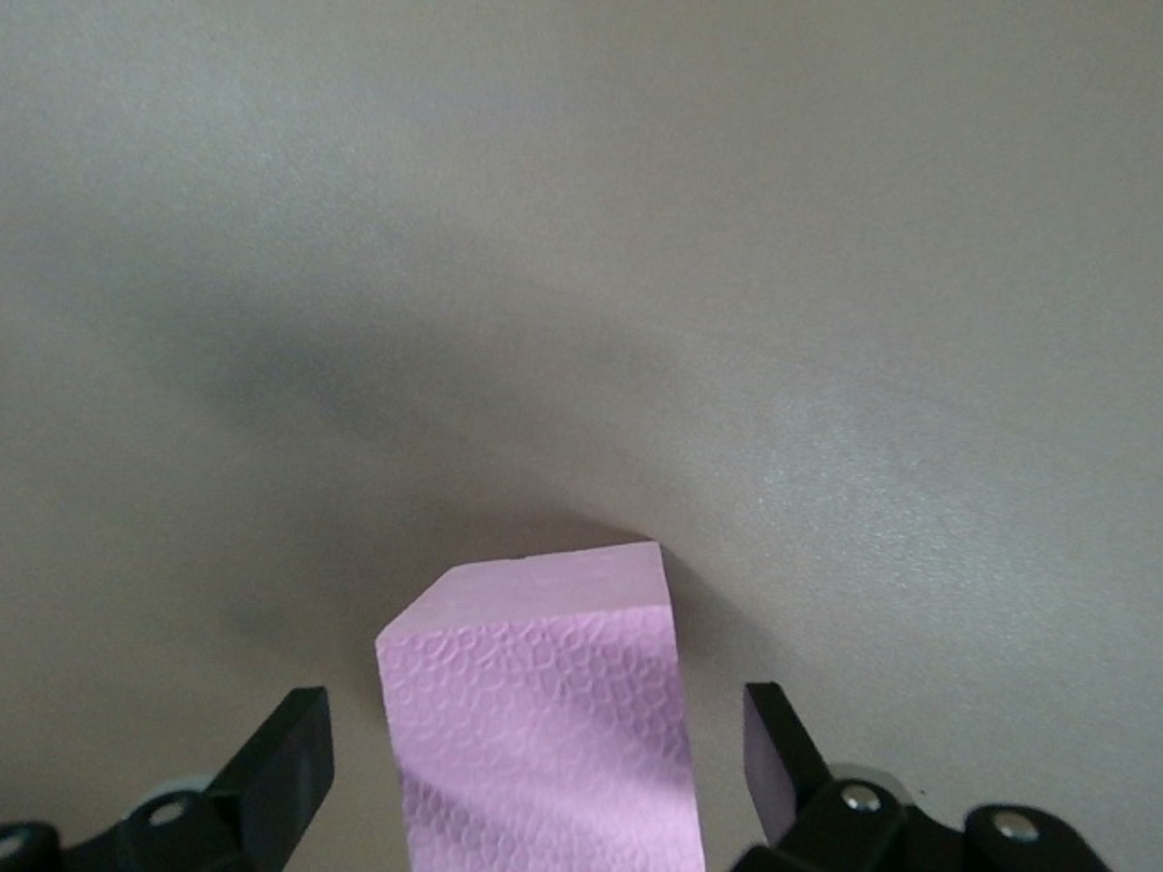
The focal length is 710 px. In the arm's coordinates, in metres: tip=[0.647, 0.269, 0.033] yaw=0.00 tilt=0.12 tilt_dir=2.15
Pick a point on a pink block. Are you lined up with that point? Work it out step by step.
Pink block: at (546, 718)
Where the gripper would land: (539, 694)
Offset right in the picture ≈ 0.006 m
Offset up in the picture ≈ 0.007 m (measured parallel to the ground, though from here the point appears below the landing spot)
Picture right, in the arm's axes = (cos(yaw), sin(yaw)) = (cos(0.00), sin(0.00)) = (1.000, 0.000)
Picture up, in the arm's axes = (-sin(yaw), cos(yaw)) = (0.000, 1.000)
Move = offset right × picture right + offset up × picture up = 0.006 × (1.000, 0.000) + 0.007 × (0.000, 1.000) = (0.006, 0.007) m
Target = tip + move = (0.647, 0.269) + (0.006, 0.007) = (0.653, 0.276) m
Distance to move = √(0.006² + 0.007²) = 0.009 m
Lined up (within 0.02 m)? 0.009 < 0.02, so yes
